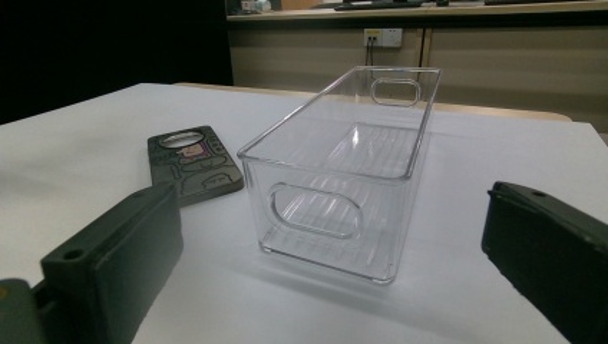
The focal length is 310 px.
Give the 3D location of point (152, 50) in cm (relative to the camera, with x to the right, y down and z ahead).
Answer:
(-53.2, -42.5, 109.3)

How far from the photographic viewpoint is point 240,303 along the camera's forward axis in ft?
0.584

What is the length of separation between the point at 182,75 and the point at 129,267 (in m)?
1.337

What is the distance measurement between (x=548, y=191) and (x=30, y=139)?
618 millimetres

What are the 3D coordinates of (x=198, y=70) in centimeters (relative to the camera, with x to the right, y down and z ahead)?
(-44.5, -42.6, 132.0)

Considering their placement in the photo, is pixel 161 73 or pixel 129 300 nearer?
pixel 129 300

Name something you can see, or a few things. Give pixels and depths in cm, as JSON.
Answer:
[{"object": "case", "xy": [194, 164], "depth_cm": 31.0}, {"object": "bin", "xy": [344, 172], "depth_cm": 15.5}]

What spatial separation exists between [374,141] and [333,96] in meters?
0.078

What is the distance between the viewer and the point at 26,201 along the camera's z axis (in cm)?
29.1

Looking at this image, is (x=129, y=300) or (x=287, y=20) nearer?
(x=129, y=300)

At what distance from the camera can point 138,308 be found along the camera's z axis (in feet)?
0.224

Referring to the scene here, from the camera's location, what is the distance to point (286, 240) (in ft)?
0.711

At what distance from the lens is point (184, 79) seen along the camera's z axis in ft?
4.204

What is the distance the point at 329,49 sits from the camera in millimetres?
1555

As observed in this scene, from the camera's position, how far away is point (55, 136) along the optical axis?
0.439 m

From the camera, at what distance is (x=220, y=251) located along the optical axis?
0.710 feet

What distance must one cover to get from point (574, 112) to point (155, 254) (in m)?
1.693

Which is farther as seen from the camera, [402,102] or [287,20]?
[287,20]
